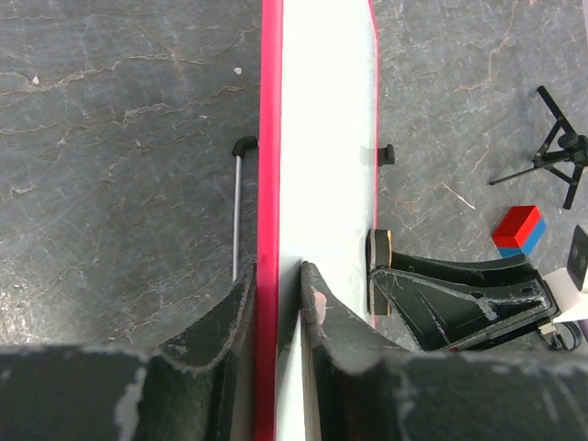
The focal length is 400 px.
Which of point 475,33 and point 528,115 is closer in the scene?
point 475,33

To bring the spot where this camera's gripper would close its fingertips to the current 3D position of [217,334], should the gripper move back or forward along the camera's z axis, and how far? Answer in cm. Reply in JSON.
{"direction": "back", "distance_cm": 6.6}

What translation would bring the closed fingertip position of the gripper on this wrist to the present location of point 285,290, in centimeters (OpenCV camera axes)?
(0.3, 0.3, -2.3)

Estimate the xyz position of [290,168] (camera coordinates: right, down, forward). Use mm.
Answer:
(-1, -17, 132)

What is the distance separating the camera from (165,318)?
0.318m

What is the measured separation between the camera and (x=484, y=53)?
526 millimetres

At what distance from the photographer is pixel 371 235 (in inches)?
13.35

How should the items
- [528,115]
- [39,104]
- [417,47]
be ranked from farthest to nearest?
[528,115], [417,47], [39,104]

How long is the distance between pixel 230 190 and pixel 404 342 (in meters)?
0.263

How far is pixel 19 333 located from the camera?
0.268m

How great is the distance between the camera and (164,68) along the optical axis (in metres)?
0.321

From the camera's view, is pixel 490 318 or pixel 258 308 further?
pixel 490 318

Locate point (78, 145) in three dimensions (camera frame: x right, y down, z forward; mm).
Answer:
(-160, -55, 289)

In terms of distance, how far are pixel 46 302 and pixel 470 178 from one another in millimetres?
476

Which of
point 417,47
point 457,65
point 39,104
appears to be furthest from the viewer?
point 457,65

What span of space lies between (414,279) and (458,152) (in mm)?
249

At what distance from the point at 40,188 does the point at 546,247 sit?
639 mm

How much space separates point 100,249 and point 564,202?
0.635 metres

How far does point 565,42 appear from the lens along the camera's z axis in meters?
0.628

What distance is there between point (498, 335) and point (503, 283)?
0.171 ft

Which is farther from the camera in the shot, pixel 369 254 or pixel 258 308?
pixel 369 254

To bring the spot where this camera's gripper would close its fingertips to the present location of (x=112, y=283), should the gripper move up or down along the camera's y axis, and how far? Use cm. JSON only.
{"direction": "down", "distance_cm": 2.9}

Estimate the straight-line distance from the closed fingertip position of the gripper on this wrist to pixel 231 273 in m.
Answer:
0.205

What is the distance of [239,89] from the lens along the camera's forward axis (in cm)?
35.3

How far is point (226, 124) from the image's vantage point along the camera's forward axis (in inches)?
13.64

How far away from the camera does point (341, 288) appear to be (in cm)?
22.2

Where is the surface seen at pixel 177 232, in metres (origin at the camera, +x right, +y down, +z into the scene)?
(-0.095, 0.010, 0.323)
